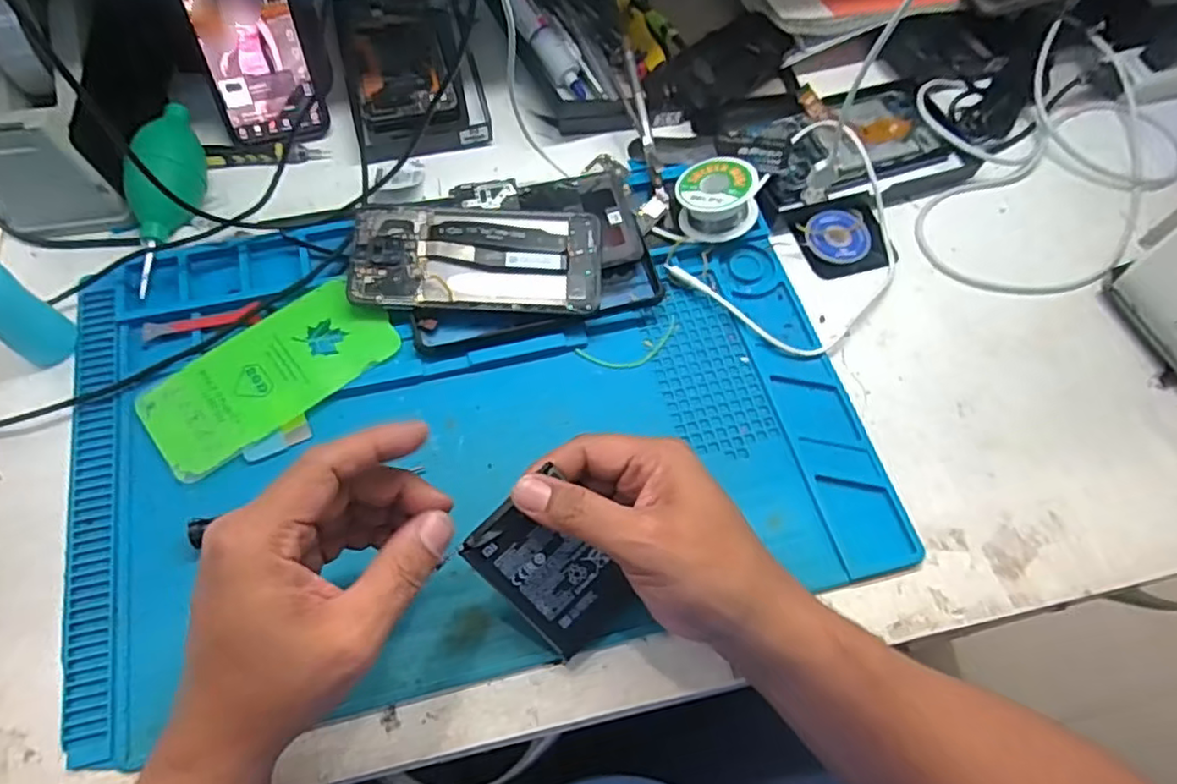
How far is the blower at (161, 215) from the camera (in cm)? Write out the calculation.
Opposite edges: (177, 102), (140, 298)
Actual size across the line of sight ≈ 13.6 cm
Size in the image = sqrt((177 - 140)^2 + (298 - 102)^2) = 199 px
Focal length ≈ 660 px
Depth = focal length * actual size / size in the image = 660 * 13.6 / 199 = 45.1 cm
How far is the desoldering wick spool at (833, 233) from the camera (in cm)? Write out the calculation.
Opposite edges: (803, 237), (871, 237)
Actual size across the line of sight ≈ 4.9 cm
Size in the image = 871 - 803 = 68 px
Depth = focal length * actual size / size in the image = 660 * 4.9 / 68 = 47.6 cm
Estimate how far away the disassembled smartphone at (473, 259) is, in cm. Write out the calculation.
Opposite edges: (350, 255), (601, 264)
Actual size across the line of sight ≈ 16.5 cm
Size in the image = sqrt((601 - 350)^2 + (264 - 255)^2) = 251 px
Depth = focal length * actual size / size in the image = 660 * 16.5 / 251 = 43.4 cm
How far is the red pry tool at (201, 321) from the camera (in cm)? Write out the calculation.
Opposite edges: (142, 335), (259, 311)
Actual size across the line of sight ≈ 7.8 cm
Size in the image = sqrt((259 - 142)^2 + (335 - 311)^2) = 119 px
Depth = focal length * actual size / size in the image = 660 * 7.8 / 119 = 43.3 cm
